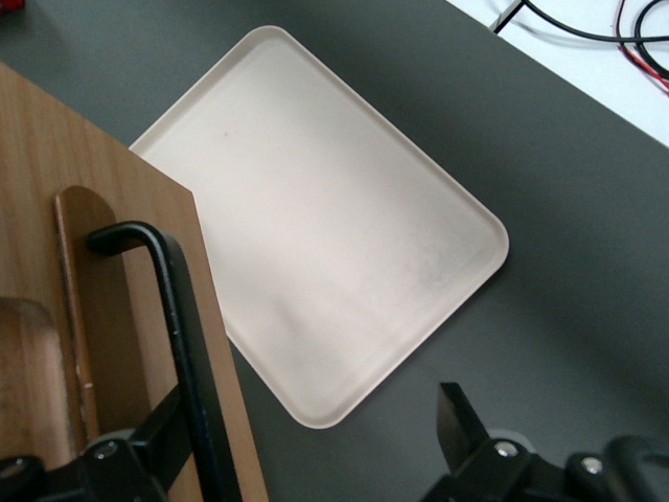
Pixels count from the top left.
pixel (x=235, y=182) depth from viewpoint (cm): 44.1
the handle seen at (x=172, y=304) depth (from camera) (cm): 13.6
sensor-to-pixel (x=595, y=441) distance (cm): 34.1
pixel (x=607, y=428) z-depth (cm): 34.1
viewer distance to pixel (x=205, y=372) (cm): 13.4
